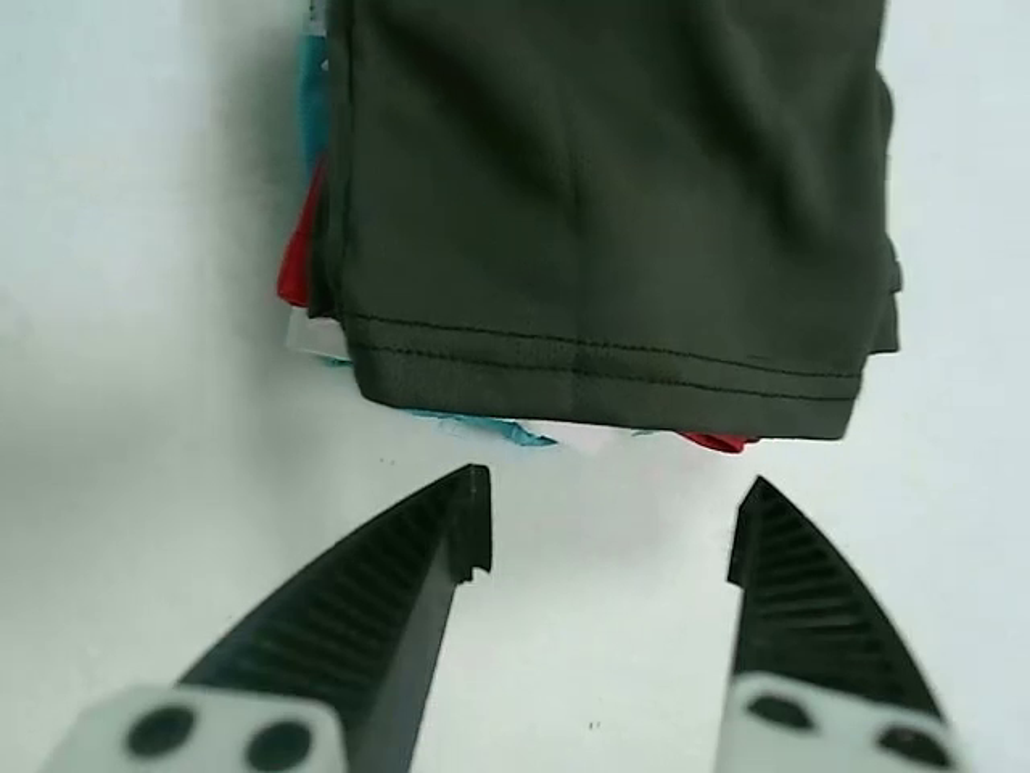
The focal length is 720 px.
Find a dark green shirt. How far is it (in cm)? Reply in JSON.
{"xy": [612, 177], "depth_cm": 15.6}
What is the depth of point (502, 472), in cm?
23.9
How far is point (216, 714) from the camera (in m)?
0.074
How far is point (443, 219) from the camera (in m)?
0.157
